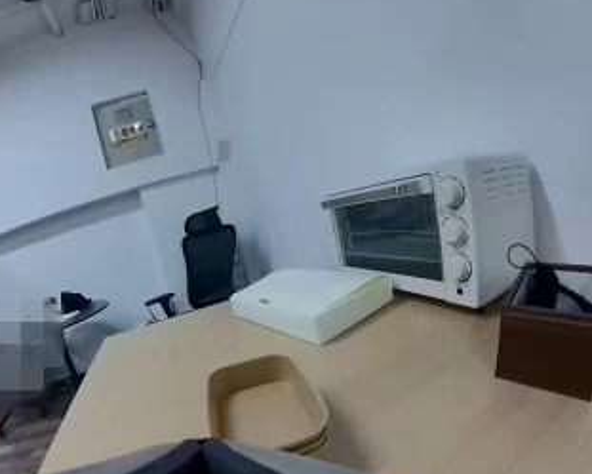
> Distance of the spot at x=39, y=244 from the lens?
About 1712 mm from the camera.
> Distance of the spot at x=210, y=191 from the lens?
About 2402 mm from the camera.
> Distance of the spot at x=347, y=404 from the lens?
About 336 mm from the camera.
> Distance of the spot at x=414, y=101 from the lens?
About 819 mm from the camera.
